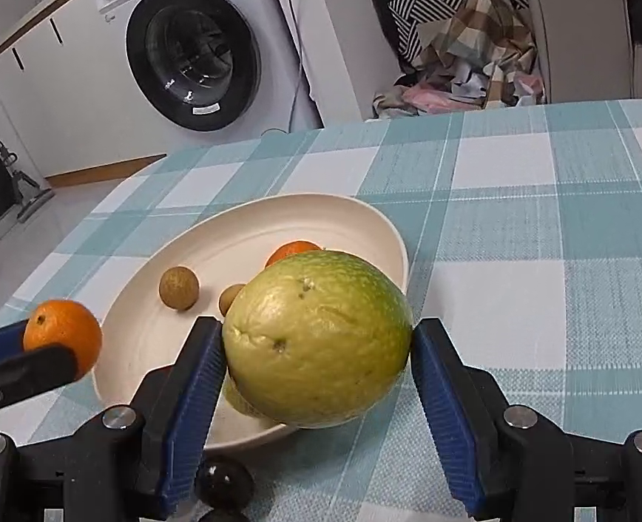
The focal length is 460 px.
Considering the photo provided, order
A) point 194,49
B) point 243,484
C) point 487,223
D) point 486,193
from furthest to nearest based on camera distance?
point 194,49 → point 486,193 → point 487,223 → point 243,484

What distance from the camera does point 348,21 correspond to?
3.774ft

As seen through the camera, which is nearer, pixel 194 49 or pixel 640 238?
pixel 640 238

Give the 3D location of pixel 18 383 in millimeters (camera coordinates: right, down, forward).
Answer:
(-120, 52, 149)

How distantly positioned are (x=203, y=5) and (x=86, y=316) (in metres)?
1.15

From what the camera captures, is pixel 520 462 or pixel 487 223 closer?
pixel 520 462

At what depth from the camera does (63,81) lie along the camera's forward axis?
5.276 ft

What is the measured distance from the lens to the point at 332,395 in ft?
0.34

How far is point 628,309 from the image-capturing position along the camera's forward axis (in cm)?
18.7

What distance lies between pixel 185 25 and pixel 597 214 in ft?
4.72

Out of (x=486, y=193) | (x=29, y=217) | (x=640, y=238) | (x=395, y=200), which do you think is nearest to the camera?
(x=640, y=238)

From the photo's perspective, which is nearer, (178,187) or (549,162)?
(549,162)

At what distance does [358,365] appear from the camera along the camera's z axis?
0.10 metres

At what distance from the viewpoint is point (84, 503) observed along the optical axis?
5.6 centimetres

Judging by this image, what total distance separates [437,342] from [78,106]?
6.642ft

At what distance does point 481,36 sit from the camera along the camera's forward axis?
4.026 ft

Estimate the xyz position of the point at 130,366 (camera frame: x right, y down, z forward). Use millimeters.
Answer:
(-118, 68, 262)

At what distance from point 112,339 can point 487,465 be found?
25.7 cm

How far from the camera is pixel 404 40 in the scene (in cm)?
145.6

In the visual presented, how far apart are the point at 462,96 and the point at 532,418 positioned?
1.35 m

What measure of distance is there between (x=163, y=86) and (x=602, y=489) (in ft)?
4.81

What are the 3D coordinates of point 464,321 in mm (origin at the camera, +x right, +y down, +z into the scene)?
(73, 32, 222)

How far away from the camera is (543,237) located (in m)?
0.24
